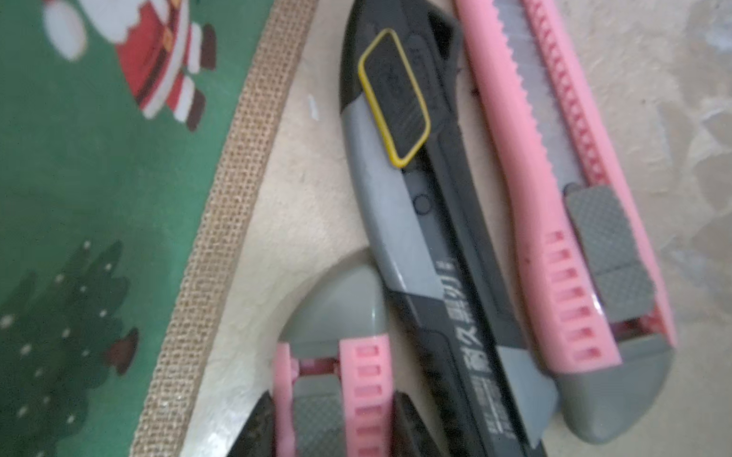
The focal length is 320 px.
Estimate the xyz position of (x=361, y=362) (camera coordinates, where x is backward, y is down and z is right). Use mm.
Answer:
(-87, 35, -2)

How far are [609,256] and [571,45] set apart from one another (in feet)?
0.229

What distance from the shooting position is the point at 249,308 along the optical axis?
0.100 metres

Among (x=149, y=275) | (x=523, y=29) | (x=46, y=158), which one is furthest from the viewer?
(x=523, y=29)

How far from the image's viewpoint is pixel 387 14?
9.2cm

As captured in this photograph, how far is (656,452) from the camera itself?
10.2 cm

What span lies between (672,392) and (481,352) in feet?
0.208

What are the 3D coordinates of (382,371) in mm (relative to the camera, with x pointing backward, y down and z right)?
(-88, 37, 4)

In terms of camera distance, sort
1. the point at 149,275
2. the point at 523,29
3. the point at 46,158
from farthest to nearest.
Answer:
the point at 523,29 > the point at 149,275 > the point at 46,158

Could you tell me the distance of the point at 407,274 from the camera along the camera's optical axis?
88 millimetres

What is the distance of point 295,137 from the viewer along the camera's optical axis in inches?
4.24

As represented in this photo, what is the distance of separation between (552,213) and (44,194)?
0.119m

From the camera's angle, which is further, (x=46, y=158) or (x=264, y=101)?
(x=264, y=101)

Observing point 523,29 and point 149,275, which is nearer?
point 149,275

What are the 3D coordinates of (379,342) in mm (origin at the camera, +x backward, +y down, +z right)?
(-90, 30, 3)

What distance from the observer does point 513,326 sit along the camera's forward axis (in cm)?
9.1

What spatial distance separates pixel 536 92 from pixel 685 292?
7.4 centimetres

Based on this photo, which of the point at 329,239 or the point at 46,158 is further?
the point at 329,239

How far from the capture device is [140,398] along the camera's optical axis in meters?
0.087

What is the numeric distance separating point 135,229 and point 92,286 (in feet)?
0.054

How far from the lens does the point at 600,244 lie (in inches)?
3.71

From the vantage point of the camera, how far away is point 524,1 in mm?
108

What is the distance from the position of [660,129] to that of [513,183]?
55mm
